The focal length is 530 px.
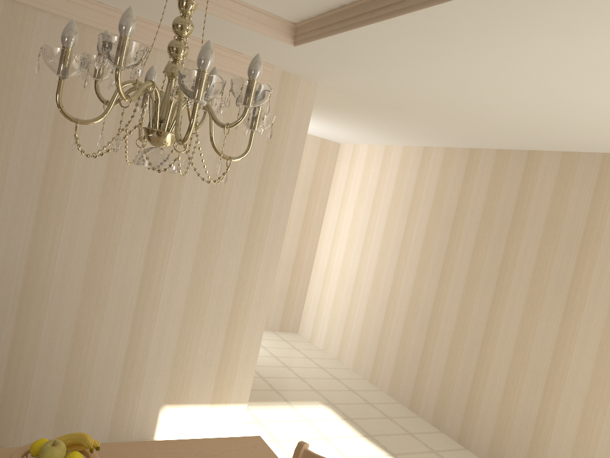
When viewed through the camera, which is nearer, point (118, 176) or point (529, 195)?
point (118, 176)

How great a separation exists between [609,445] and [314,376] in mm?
2663

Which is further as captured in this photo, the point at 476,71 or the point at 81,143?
the point at 81,143

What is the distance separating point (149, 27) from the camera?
9.75ft

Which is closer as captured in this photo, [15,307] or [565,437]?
[15,307]

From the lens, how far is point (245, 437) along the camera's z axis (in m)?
2.03

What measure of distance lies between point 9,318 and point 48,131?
1036 mm

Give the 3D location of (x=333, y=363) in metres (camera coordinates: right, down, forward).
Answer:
(0.32, 1.50, 5.88)

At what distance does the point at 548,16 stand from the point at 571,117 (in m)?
1.40

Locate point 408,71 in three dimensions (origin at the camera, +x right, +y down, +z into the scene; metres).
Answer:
(0.55, -0.84, 2.82)

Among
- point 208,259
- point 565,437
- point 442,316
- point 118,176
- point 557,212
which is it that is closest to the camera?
point 118,176

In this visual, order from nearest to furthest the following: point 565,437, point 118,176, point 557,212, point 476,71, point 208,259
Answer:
1. point 476,71
2. point 118,176
3. point 208,259
4. point 565,437
5. point 557,212

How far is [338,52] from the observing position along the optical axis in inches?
108

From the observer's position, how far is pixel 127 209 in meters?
3.09

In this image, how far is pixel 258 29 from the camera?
2708 millimetres

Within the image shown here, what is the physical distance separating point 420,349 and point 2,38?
4.06 meters

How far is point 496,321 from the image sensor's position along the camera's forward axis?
430cm

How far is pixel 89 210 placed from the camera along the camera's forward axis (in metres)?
2.99

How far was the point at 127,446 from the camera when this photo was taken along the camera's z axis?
178 centimetres

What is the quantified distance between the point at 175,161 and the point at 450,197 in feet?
13.7

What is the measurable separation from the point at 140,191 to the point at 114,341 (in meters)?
0.91

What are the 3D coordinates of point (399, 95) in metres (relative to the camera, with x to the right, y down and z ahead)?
(0.61, -0.86, 3.41)

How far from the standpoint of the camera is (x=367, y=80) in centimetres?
319
